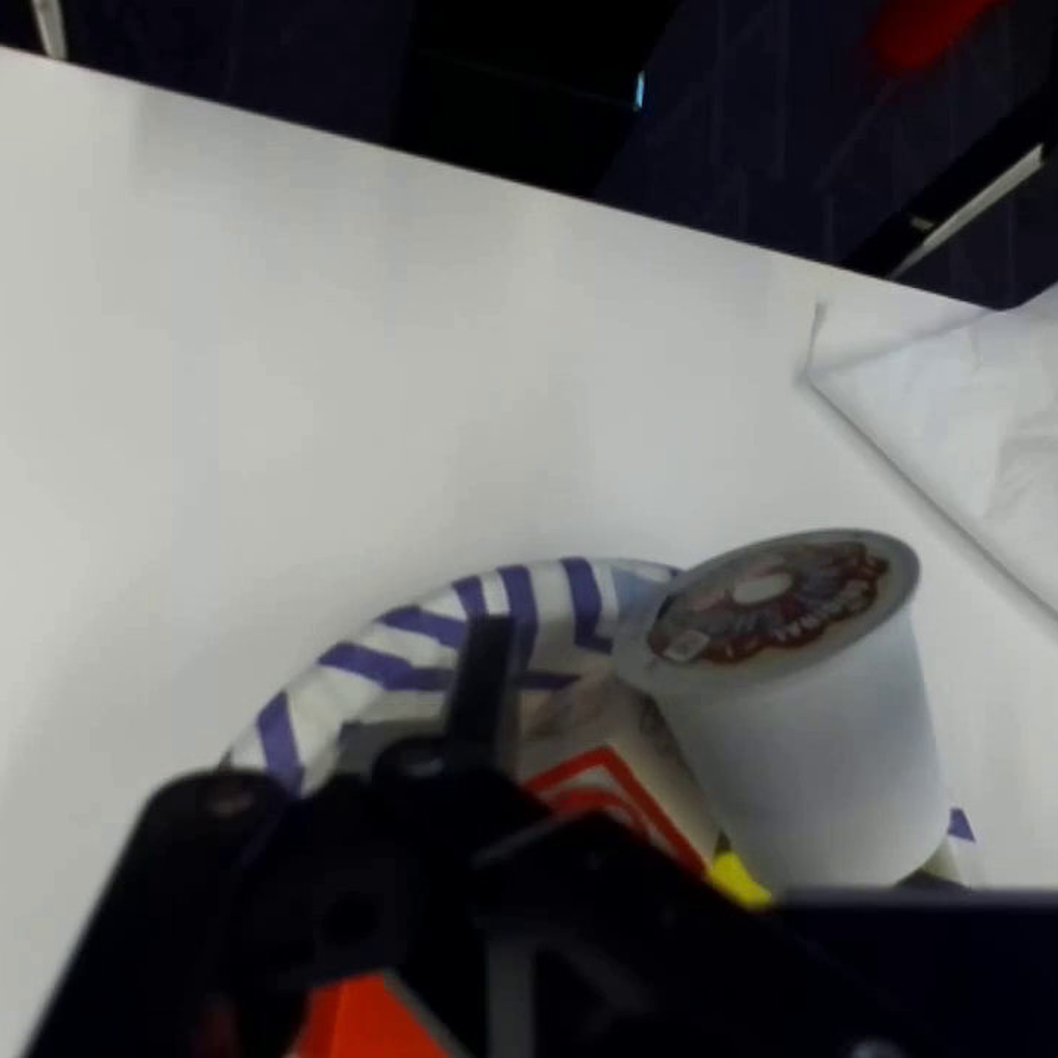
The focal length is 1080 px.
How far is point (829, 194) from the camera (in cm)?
119.7
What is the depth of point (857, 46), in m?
1.256
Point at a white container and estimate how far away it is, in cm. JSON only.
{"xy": [775, 663], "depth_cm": 16.1}
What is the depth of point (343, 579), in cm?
21.3
